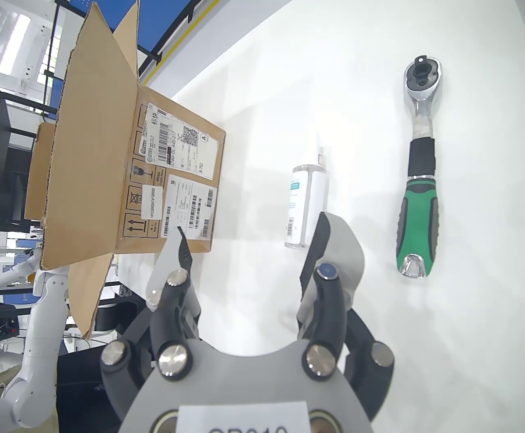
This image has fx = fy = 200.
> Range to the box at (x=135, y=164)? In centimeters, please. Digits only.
26.8
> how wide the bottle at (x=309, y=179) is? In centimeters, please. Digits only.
3.9
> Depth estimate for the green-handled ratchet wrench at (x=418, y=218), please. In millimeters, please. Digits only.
163
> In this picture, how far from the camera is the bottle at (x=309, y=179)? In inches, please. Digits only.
8.8
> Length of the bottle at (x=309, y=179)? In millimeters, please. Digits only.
97
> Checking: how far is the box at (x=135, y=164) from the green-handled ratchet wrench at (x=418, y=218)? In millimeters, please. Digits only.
330
